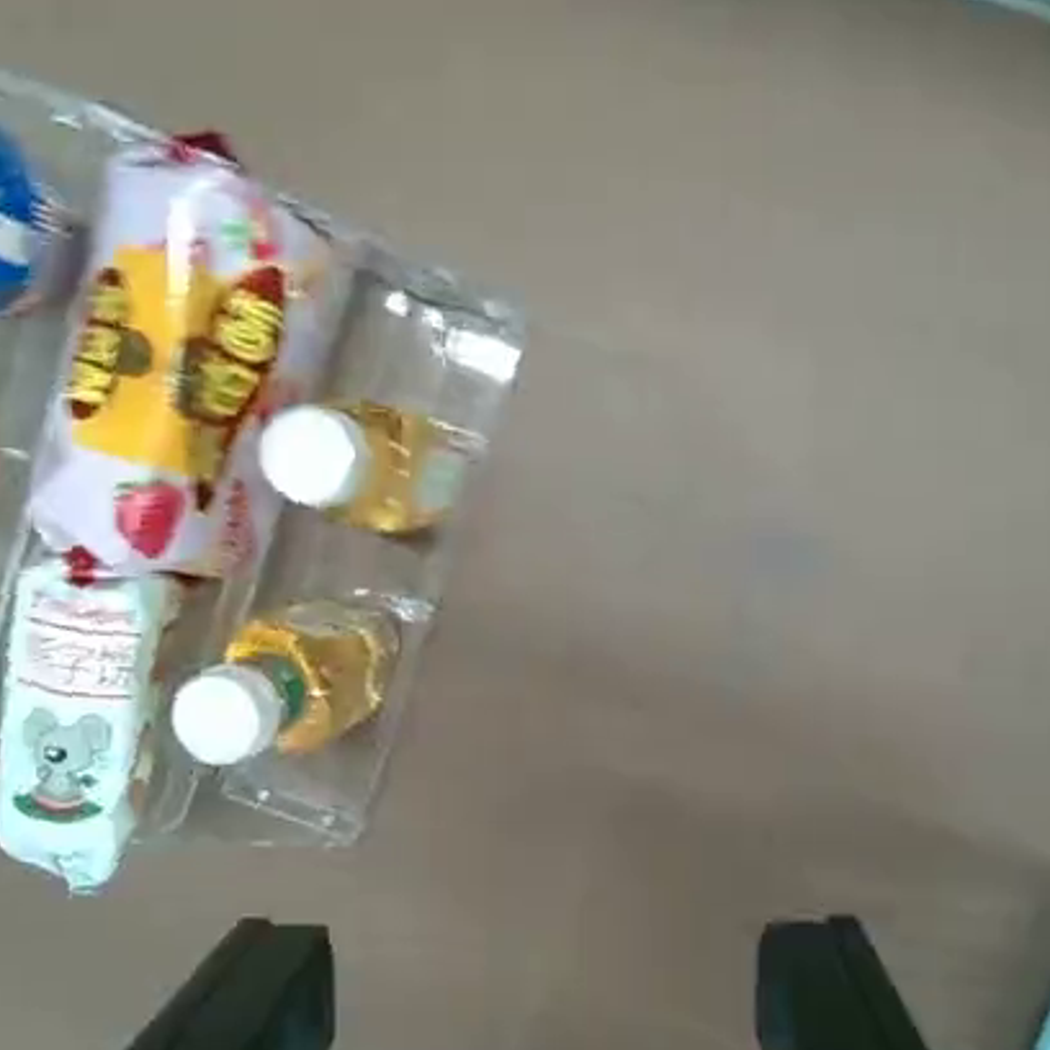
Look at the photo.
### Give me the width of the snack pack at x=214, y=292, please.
Approx. 4.0 inches

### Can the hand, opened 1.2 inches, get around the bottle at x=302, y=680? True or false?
False

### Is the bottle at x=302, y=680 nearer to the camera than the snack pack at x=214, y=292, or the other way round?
The snack pack

